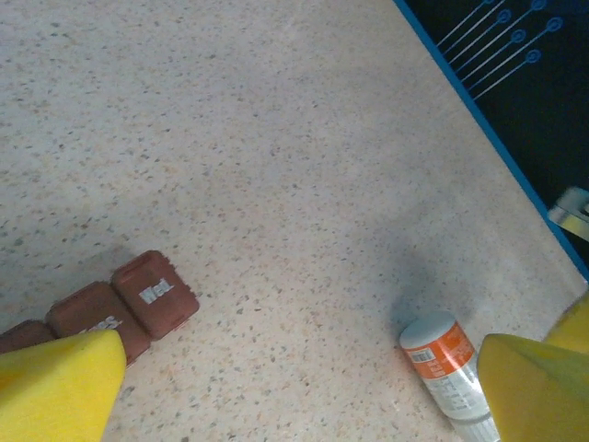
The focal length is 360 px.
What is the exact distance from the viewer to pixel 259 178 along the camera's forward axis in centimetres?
26.8

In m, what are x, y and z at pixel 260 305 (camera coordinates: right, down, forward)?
(-0.021, 0.053, 0.226)

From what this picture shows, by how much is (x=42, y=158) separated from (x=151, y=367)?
127mm

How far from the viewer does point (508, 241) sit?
431 millimetres

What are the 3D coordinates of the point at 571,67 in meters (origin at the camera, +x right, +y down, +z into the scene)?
(0.382, -0.211, 0.490)

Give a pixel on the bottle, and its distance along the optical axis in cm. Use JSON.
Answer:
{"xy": [446, 364], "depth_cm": 23.9}

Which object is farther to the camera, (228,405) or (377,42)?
(377,42)

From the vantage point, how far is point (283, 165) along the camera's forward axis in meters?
0.29

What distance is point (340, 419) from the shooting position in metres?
0.22

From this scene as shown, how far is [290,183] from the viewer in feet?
0.93

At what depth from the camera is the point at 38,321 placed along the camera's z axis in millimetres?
144

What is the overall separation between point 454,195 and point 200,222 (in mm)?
303

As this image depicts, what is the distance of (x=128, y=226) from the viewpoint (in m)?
0.20

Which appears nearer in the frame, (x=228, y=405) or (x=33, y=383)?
(x=33, y=383)

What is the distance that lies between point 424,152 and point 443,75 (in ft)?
0.67

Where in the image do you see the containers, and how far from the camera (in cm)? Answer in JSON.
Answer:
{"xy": [121, 308], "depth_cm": 16.2}

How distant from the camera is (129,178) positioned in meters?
0.21

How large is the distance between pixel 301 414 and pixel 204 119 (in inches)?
8.21

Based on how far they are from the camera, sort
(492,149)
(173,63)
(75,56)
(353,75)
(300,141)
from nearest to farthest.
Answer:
(75,56), (173,63), (300,141), (353,75), (492,149)
